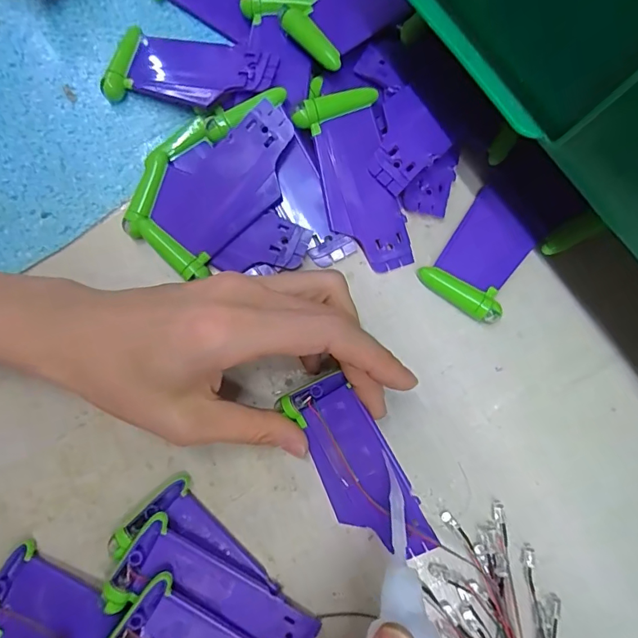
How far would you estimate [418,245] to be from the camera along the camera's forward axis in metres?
0.237

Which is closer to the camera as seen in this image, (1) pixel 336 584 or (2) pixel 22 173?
(1) pixel 336 584

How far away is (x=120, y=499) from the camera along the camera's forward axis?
218 millimetres

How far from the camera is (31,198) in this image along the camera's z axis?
240mm

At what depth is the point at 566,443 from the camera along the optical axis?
221 mm

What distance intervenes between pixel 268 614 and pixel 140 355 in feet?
0.421

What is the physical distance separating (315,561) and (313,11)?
27.1 centimetres

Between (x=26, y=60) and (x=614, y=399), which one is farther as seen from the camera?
(x=26, y=60)

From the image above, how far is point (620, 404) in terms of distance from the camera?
225 millimetres

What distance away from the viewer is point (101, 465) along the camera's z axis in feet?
0.728

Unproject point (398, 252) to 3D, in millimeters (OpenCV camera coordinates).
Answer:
(41, -34, 234)

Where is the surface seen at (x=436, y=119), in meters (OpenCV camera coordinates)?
(0.059, -0.101, 0.229)

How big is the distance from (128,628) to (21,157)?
0.238 metres

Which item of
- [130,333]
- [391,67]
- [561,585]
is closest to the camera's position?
[130,333]

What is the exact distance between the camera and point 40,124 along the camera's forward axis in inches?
9.73

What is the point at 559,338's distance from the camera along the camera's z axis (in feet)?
0.753

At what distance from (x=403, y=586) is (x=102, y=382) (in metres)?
0.142

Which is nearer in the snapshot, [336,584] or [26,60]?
[336,584]

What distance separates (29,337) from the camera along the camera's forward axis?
18.4 cm

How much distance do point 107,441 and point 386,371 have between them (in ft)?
0.471

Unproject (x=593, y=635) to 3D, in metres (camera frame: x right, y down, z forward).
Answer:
(0.125, 0.144, 0.207)

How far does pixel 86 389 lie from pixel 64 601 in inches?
3.90

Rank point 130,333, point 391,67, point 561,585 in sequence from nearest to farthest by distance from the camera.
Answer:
point 130,333 → point 561,585 → point 391,67
